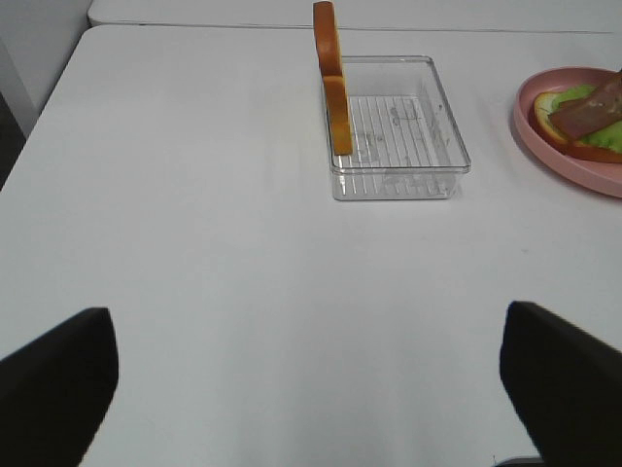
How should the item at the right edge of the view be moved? Keep it level to avoid spilling
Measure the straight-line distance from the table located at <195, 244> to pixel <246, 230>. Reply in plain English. roughly 4.8cm
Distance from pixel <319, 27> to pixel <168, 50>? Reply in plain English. I get 27.2cm.
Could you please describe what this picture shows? A mostly empty white surface holds a wire basket with a long orange object across it and, at the right edge, a pink dish of food-like items, with dark gripper fingers at the lower corners.
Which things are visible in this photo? White table, wire basket, long orange object, pink dish with food-like items, dark gripper fingers
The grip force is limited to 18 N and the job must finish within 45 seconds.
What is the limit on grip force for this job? 18 N
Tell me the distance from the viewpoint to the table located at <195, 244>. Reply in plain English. Maybe 44.1cm.
